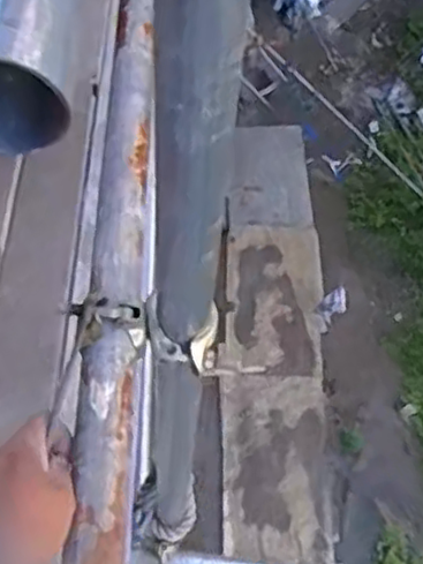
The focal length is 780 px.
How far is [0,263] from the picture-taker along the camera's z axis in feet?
5.474

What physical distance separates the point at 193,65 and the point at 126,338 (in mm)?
350

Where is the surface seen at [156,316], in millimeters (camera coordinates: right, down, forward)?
(-48, 29, 688)

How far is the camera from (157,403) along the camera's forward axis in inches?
54.93

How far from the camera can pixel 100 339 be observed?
2.239ft

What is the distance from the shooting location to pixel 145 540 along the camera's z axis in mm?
1456

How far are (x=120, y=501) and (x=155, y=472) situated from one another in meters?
0.763

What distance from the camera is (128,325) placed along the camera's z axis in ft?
2.249

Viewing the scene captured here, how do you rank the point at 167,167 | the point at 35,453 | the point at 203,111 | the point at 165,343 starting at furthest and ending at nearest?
the point at 165,343, the point at 35,453, the point at 167,167, the point at 203,111

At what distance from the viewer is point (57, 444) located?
667 millimetres

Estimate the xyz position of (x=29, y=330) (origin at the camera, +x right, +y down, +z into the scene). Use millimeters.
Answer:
(-358, 92, 1562)

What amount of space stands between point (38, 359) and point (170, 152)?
1.139 m

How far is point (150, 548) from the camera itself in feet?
4.780

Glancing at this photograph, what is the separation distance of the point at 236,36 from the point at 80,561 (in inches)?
16.57

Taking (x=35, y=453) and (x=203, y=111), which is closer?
(x=203, y=111)

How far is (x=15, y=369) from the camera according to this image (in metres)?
1.523

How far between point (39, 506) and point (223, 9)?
40.6 centimetres

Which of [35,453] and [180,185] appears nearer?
[180,185]

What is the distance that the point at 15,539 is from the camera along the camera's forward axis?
1.931ft

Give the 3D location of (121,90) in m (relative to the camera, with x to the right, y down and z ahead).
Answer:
(-0.095, -0.201, 0.803)

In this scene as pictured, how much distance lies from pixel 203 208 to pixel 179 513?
3.216ft

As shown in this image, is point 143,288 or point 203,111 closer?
point 203,111

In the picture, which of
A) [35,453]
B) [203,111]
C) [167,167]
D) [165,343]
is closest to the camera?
[203,111]
